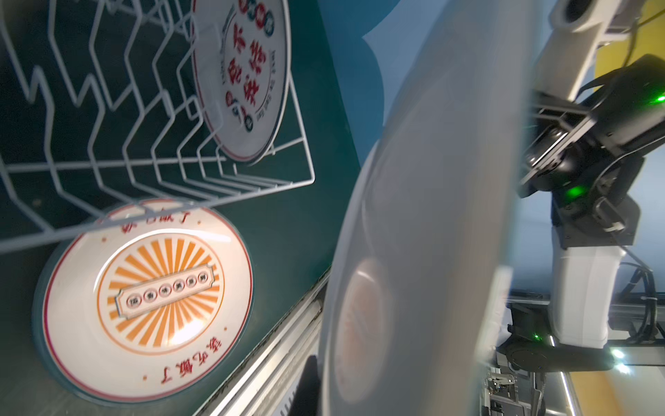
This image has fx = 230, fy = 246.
- depth of the surface at (195,251): 28.2 cm
- nearest pick (the surface at (311,309), the surface at (596,189)): the surface at (596,189)
- depth to the surface at (277,300): 40.2 cm
- real distance the surface at (596,189) to the surface at (600,235): 5.0 cm
